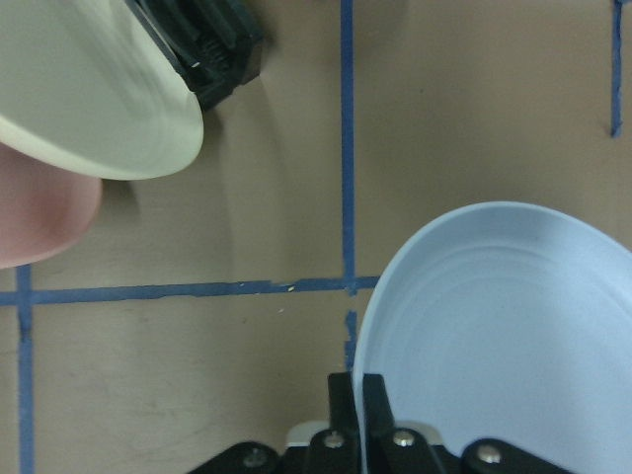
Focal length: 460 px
How far away does point column 76, row 60 sit from the point where this was shot?
27.0 centimeters
If I'm looking through this camera, how far away is point column 17, row 453?
33.0 centimeters
Check whether the distance from the camera to point column 152, row 307 exceeds 65 centimeters. Return a boolean.
False
how far is point column 73, row 356 from point column 73, row 316 in real life
3.0 centimeters
Which is the far one, point column 73, row 316 or point column 64, row 232?
Point column 73, row 316
Identify the one closer to the camera: point column 73, row 356 or point column 540, row 46.
Point column 73, row 356
